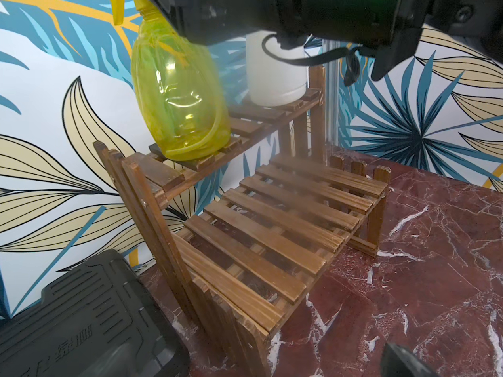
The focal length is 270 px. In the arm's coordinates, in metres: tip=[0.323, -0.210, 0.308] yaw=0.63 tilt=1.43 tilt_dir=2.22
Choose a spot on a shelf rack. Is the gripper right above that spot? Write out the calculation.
Shelf rack: at (267, 232)
Where the gripper would land: below the picture
Gap right in the picture ≈ -0.003 m
Gap up in the picture ≈ 0.228 m
Picture right, in the arm's axes = (cos(yaw), sin(yaw)) = (cos(0.63), sin(0.63)) = (0.808, 0.589)
Picture up, in the arm's axes = (-sin(yaw), cos(yaw)) = (-0.589, 0.808)
Move = gap right × picture right + gap up × picture up = -0.003 × (0.808, 0.589) + 0.228 × (-0.589, 0.808) = (-0.137, 0.182) m
Target = tip + move = (0.323, -0.210) + (-0.137, 0.182) = (0.186, -0.028) m
Distance to move = √((-0.137)² + 0.182²) = 0.228 m
Lined up (within 0.02 m)? 0.228 ≥ 0.02, so no
